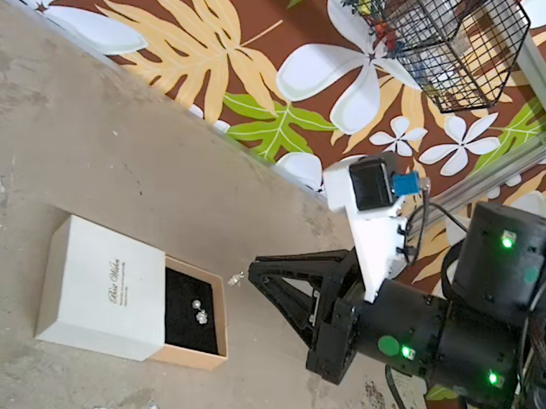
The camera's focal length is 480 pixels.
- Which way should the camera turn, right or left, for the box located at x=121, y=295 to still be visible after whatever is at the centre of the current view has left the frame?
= left
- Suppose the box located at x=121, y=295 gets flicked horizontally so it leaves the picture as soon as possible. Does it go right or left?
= left
